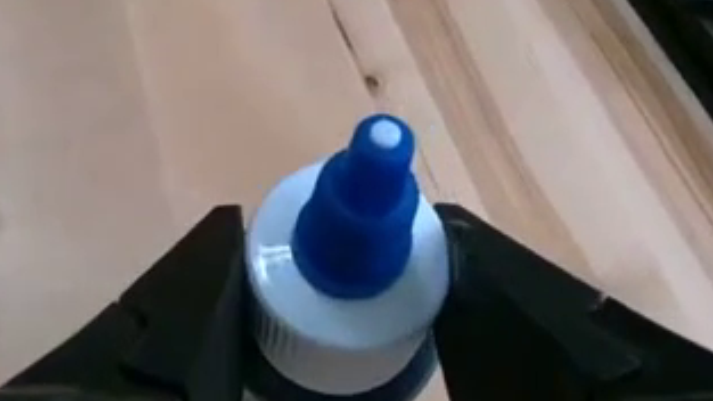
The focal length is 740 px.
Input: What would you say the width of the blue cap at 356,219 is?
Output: 1.2 cm wide.
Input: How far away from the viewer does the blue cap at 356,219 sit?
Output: That's 8.2 cm.
